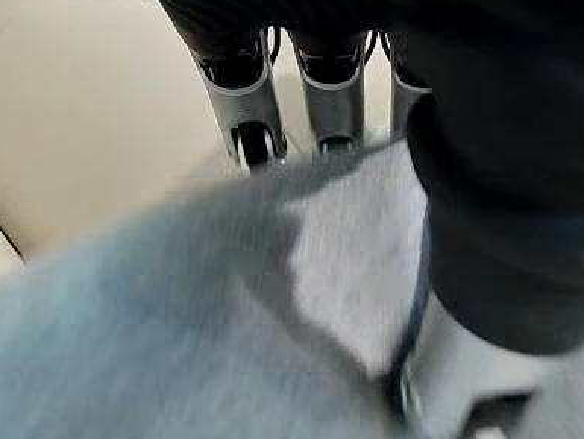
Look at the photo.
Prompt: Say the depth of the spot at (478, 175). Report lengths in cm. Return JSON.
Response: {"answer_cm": 6.1}

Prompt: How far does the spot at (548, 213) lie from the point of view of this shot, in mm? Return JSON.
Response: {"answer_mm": 57}

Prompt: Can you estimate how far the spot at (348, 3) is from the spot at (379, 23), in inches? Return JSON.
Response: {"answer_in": 0.2}

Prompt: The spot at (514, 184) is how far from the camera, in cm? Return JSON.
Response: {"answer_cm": 5.8}

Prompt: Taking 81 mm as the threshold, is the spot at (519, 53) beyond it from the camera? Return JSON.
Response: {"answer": false}

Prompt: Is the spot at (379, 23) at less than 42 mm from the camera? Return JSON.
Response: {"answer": false}

